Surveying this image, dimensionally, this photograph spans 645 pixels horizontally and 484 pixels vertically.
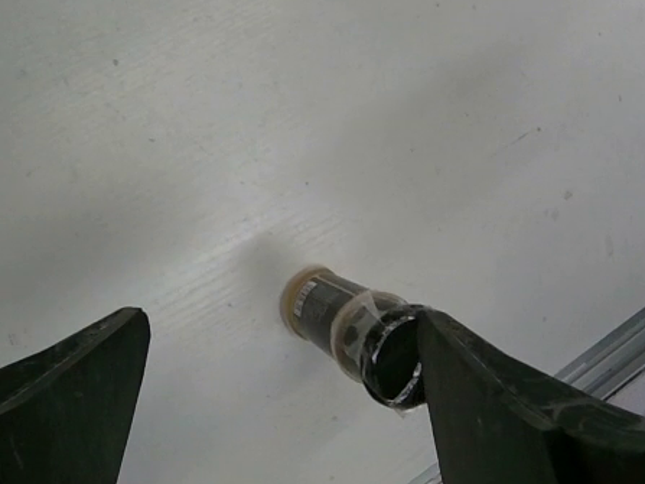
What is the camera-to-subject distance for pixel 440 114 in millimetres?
325

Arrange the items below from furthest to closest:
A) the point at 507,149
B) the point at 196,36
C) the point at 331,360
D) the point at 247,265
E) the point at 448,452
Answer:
1. the point at 507,149
2. the point at 331,360
3. the point at 247,265
4. the point at 196,36
5. the point at 448,452

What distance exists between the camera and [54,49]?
251 mm

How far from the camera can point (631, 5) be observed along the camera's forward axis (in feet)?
1.191

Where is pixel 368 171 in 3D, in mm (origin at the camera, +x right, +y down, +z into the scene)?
(25, -38, 313)

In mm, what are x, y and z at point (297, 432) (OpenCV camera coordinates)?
(-14, 108, 318)

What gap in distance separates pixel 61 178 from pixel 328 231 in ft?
0.447

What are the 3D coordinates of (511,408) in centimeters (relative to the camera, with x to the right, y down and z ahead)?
(2.8, 2.5, 8.5)

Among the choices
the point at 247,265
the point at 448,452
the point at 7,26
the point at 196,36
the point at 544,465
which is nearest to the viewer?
the point at 544,465

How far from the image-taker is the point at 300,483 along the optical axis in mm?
323

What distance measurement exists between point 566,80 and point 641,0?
0.076 metres

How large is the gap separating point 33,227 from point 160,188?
0.061 meters

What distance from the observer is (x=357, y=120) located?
0.307 metres

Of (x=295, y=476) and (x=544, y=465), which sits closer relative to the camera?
(x=544, y=465)

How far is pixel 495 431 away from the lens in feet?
0.302

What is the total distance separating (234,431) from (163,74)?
0.188 meters

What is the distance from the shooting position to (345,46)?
300 mm

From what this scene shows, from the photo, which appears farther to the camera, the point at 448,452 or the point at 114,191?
the point at 114,191

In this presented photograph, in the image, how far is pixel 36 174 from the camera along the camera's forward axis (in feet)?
0.833

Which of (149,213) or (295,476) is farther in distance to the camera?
(295,476)

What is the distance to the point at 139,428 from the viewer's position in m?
0.285

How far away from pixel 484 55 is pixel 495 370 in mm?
270

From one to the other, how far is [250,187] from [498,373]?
20.9 cm
